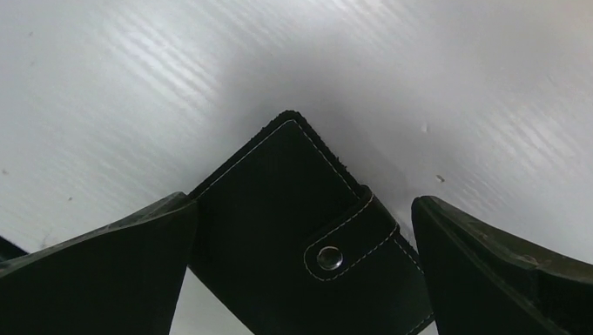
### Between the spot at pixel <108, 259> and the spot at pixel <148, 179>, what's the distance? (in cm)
8.4 cm.

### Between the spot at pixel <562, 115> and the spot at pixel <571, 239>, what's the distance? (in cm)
5.8 cm.

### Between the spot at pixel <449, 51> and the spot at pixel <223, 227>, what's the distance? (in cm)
11.1 cm.

